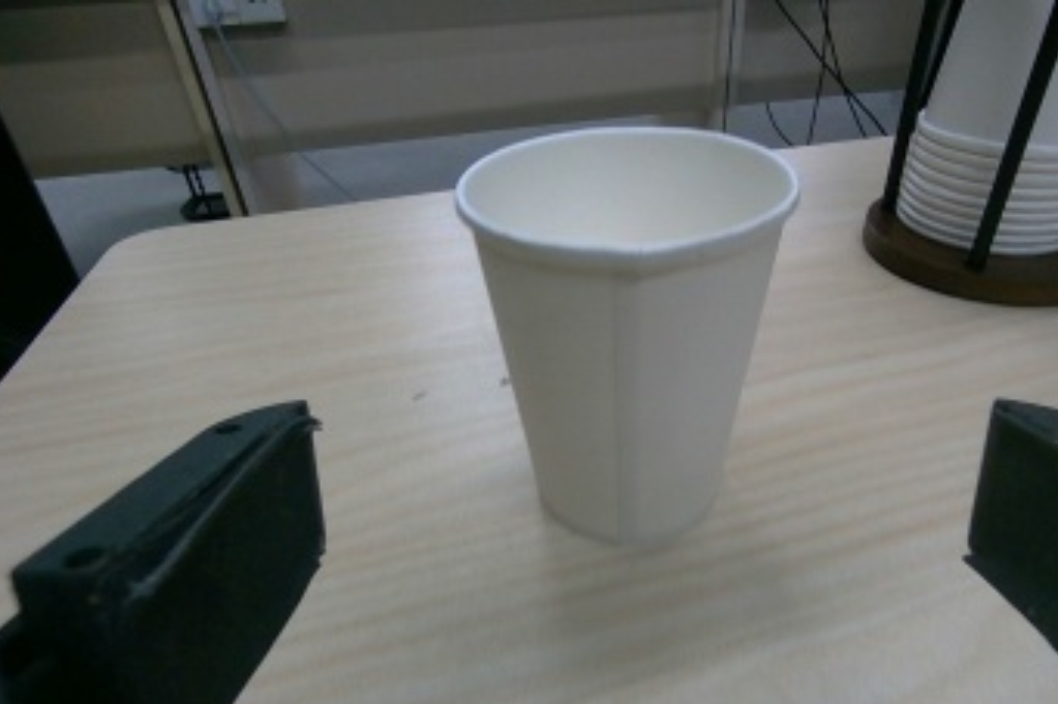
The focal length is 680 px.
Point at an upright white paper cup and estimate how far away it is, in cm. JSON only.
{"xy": [628, 333], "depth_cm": 13.5}
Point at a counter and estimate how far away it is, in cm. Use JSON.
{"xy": [321, 358], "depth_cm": 25.4}
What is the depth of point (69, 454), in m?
0.211
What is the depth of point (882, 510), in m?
0.185
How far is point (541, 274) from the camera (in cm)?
13.1
